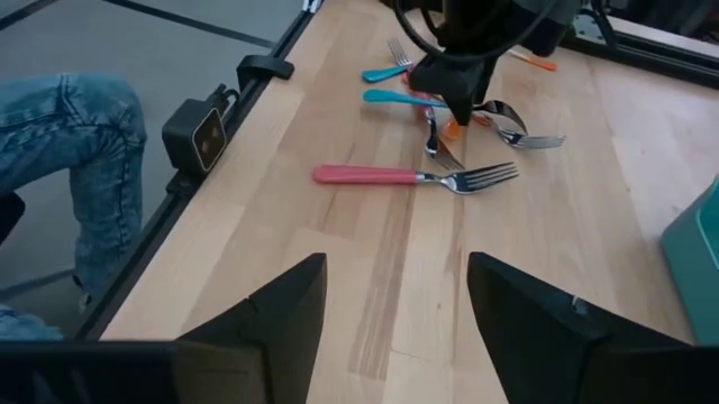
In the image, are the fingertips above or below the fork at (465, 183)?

Below

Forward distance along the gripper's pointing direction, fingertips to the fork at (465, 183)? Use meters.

Approximately 0.248 m

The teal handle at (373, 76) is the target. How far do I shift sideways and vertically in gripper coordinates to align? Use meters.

Right by 0.001 m / up by 0.043 m

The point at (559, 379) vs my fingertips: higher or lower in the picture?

Lower

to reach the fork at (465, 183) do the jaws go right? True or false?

True

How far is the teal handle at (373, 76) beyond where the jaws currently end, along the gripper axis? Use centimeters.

Approximately 37.1 cm

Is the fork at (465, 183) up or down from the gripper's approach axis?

Down

